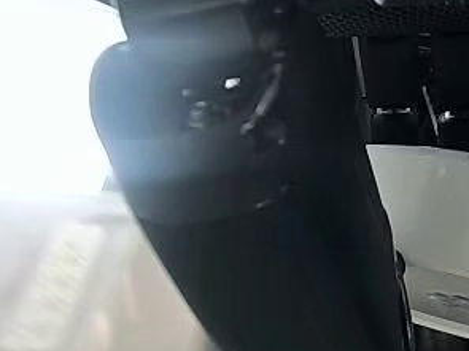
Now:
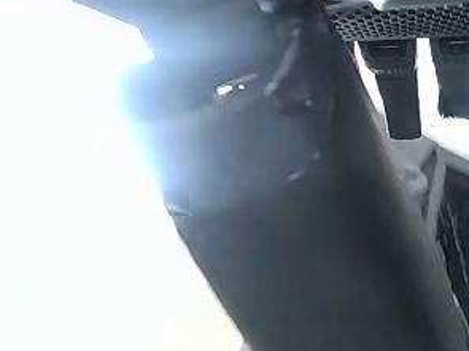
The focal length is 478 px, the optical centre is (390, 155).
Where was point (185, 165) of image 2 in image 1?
moved
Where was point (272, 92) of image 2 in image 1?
moved
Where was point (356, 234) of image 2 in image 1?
on the gripper
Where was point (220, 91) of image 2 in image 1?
moved
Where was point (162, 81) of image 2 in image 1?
moved
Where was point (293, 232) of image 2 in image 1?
moved
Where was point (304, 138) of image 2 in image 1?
moved
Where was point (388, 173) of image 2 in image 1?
on the gripper
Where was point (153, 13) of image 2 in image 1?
moved
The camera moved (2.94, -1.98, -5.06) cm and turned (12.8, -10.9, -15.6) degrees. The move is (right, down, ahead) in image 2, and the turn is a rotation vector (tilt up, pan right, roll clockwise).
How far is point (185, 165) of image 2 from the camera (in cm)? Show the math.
Same point in image 1: it moved, so can't triangulate
Estimated depth ≈ 6.2 cm
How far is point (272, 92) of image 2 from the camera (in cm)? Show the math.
Same point in image 1: it moved, so can't triangulate
Estimated depth ≈ 6.0 cm
